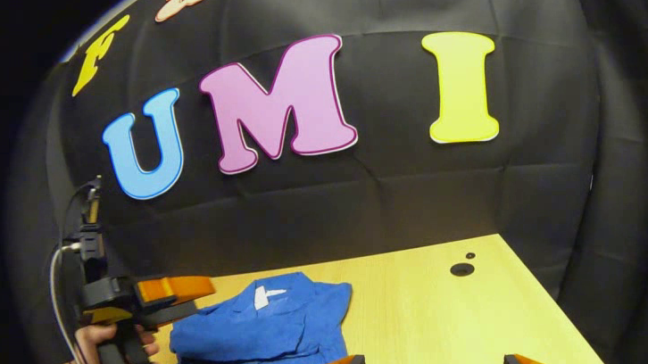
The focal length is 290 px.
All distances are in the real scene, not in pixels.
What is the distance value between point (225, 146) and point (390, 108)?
1.361 feet

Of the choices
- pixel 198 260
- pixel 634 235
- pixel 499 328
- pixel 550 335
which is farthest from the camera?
pixel 198 260

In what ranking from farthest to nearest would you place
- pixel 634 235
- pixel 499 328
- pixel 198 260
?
1. pixel 198 260
2. pixel 634 235
3. pixel 499 328

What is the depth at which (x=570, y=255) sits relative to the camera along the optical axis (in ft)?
2.060

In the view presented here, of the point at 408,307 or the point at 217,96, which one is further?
the point at 217,96

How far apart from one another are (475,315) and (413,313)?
0.382 feet

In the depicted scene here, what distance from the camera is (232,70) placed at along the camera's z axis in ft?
2.132

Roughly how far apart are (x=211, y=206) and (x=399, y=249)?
551mm

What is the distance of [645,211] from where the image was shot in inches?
14.61

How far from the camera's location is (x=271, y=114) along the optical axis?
2.183ft

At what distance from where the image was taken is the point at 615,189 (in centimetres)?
47.3

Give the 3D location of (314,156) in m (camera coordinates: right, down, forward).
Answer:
(-0.024, -0.068, 0.683)

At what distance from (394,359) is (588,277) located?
722mm

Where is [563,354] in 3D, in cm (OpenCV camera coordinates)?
(31.4, 26.6, 21.9)

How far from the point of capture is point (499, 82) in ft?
1.851

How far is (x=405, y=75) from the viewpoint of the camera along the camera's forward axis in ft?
1.955

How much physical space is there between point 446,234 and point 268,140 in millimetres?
534

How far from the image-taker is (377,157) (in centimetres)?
65.9

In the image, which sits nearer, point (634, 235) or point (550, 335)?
point (550, 335)

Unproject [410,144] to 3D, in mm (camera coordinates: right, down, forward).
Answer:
(192, -100, 638)

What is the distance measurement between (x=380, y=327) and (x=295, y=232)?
39.0 cm

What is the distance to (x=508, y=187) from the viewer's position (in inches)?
24.63

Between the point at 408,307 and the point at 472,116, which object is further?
the point at 472,116
